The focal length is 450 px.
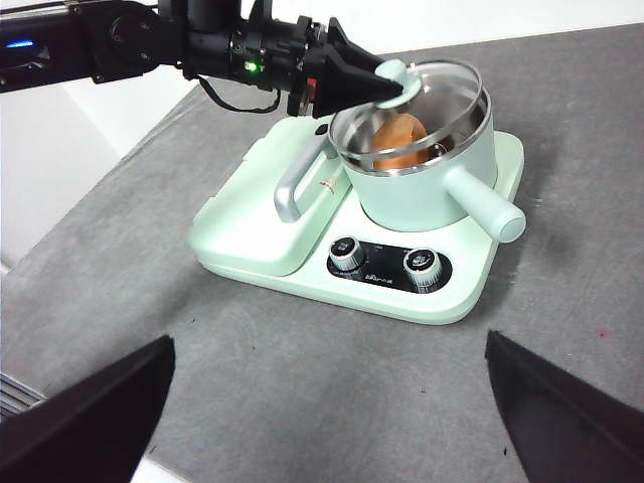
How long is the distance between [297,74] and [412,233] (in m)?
0.196

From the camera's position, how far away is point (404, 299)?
1.387 ft

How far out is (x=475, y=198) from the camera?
384mm

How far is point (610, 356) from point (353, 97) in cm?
31.0

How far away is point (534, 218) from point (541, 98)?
0.739ft

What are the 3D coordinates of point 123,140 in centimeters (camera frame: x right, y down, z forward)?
(-68.5, -33.1, 151.1)

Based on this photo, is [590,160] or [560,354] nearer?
[560,354]

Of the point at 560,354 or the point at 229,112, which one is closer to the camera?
the point at 560,354

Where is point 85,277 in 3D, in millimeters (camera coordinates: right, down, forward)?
(-390, 59, 726)

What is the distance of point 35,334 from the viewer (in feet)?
2.200

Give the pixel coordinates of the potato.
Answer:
(398, 140)

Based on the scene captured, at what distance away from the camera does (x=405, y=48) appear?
858 millimetres

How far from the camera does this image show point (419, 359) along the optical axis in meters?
0.436

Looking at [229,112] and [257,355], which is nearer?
[257,355]

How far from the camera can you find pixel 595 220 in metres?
0.470

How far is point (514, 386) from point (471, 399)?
31.9cm

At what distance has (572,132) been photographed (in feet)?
1.854

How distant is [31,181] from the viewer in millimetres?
1382

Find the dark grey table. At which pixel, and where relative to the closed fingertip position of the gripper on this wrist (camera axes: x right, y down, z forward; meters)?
[303,382], offset (-0.028, 0.116, 0.340)
